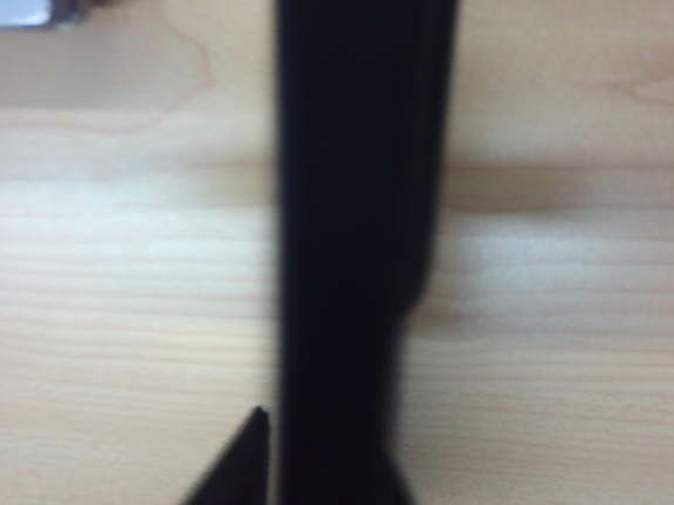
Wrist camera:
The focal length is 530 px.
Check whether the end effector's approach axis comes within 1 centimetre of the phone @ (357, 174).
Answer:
No.
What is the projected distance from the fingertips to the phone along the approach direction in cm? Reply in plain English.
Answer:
Looking down the gripper's axis, the fingertips are behind the phone by 4.4 centimetres.
